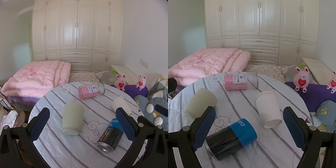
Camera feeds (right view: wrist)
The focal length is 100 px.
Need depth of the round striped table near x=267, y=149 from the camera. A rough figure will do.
Estimated at 20 cm.
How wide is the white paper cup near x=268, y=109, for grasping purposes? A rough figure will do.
6 cm or so.
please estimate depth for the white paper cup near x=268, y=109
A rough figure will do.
Roughly 26 cm.
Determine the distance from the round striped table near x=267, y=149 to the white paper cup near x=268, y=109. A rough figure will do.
I'd say 11 cm.
